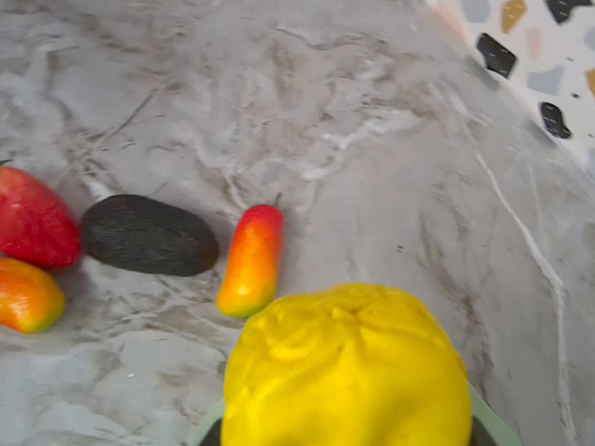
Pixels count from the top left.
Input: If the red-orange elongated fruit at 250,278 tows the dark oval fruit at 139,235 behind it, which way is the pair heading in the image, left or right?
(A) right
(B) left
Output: (A)
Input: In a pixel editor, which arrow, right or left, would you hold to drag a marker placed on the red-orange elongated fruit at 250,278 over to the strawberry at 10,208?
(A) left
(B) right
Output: (A)
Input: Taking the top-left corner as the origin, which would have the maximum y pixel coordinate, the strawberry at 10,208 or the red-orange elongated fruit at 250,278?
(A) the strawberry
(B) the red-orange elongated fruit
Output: (B)
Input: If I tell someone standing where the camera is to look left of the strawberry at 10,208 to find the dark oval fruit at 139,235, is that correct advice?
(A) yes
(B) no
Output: (B)
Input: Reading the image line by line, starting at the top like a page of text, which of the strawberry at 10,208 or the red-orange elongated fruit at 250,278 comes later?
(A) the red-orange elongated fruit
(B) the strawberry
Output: (A)
